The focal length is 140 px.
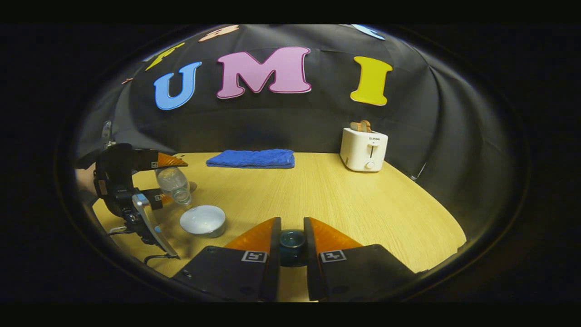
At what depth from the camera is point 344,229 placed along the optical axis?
204 millimetres

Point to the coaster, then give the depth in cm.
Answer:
(193, 186), 32.5 cm

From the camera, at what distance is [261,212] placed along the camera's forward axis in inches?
10.03

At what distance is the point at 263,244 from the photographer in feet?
0.290

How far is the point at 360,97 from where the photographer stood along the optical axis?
40.5 centimetres

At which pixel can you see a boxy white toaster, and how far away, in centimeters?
[364, 149], 37.5 centimeters

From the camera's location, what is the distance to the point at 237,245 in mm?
83

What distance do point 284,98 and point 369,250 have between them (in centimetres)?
53.7

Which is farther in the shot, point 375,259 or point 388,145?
point 388,145

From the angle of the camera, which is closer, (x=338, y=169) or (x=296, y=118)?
(x=338, y=169)

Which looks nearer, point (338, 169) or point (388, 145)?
point (338, 169)

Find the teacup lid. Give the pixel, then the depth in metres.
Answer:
(292, 243), 0.105 metres

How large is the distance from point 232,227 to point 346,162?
0.400 metres

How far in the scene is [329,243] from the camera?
89 millimetres

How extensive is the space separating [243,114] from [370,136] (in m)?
0.474

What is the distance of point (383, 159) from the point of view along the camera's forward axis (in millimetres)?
387

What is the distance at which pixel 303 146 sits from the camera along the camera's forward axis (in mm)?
581

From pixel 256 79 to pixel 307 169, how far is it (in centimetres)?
42.8

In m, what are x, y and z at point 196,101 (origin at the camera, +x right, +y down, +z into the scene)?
(-0.426, -0.377, 0.402)

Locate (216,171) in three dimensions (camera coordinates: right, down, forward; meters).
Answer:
(-0.256, -0.012, 0.425)
